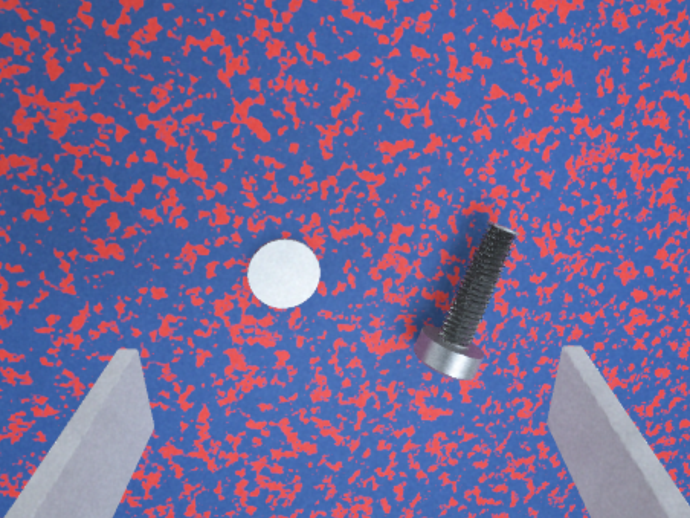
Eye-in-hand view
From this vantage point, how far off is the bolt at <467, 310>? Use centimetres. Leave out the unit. 14.2
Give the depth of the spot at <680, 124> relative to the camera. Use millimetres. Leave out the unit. 154
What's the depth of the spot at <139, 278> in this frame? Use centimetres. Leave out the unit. 13.5
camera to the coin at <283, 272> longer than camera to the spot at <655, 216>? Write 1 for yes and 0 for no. 0
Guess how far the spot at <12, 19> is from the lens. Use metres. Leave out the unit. 0.114
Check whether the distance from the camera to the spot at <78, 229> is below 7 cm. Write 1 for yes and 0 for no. 0
